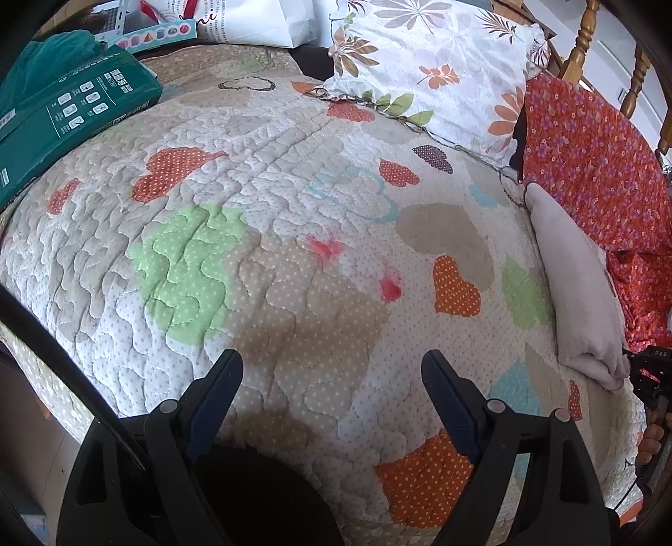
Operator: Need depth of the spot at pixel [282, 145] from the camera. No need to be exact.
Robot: about 25 cm
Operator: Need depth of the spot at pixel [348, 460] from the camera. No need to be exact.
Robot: about 11 cm
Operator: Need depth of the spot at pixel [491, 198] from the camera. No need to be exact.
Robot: about 32 cm
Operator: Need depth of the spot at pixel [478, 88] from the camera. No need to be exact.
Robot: about 32 cm
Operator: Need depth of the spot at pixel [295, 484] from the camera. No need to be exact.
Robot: about 10 cm
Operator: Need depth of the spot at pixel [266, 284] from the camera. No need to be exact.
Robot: about 15 cm
